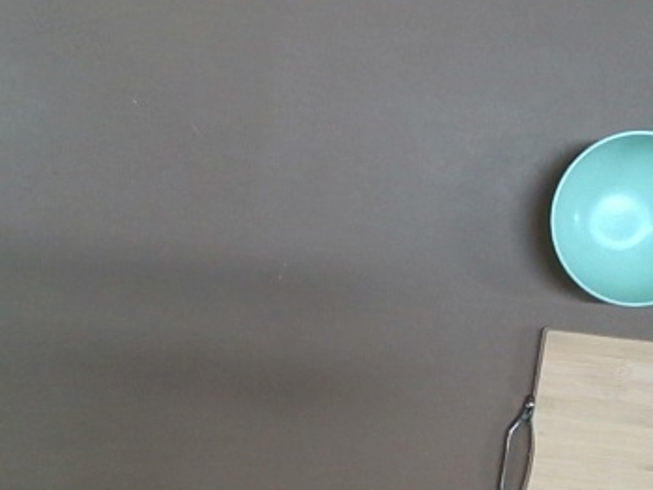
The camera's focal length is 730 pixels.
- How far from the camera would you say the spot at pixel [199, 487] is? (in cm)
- about 63.2 cm
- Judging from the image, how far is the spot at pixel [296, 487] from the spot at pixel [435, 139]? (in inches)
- about 12.6 in
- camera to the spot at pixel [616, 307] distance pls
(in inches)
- about 23.1 in
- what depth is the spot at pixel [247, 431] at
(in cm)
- about 62.4 cm
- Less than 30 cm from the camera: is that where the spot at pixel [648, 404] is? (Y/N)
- N
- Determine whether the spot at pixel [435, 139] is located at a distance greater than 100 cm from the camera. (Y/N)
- N
